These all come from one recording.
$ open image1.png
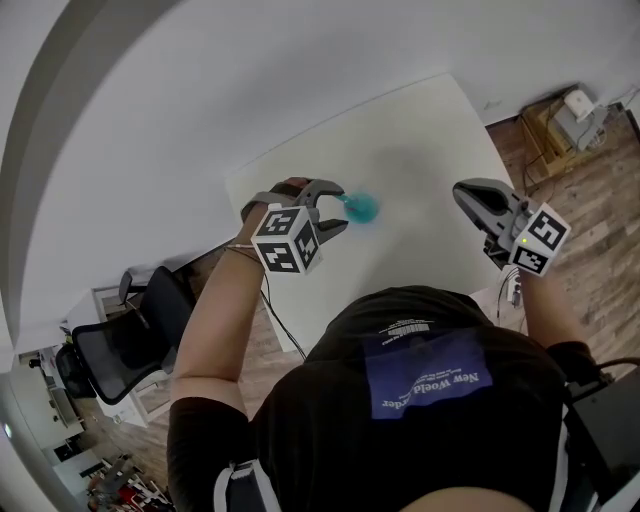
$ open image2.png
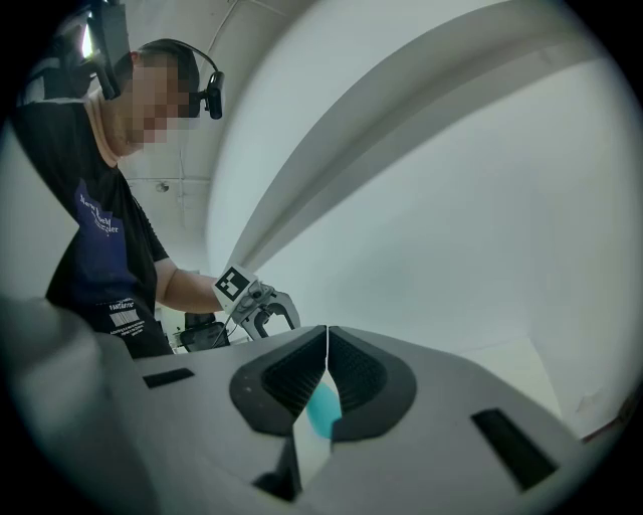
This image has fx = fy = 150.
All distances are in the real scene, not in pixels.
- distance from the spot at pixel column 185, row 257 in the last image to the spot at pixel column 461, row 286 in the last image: 4.0 meters
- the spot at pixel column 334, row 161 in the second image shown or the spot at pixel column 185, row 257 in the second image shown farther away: the spot at pixel column 185, row 257 in the second image shown
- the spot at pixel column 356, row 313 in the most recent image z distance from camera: 0.5 meters
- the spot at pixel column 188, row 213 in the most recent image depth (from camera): 2.3 meters
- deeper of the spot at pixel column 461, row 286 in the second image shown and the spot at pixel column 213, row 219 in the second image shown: the spot at pixel column 213, row 219 in the second image shown
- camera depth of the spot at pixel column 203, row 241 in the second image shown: 2.9 meters
